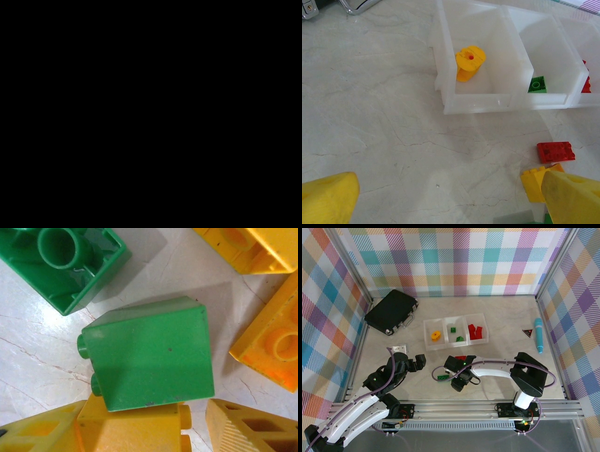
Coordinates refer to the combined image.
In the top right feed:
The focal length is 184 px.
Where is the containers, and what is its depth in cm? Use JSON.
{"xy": [474, 102], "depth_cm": 26.1}
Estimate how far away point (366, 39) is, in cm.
30.0
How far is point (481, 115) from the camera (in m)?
0.305
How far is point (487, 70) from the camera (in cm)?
34.8
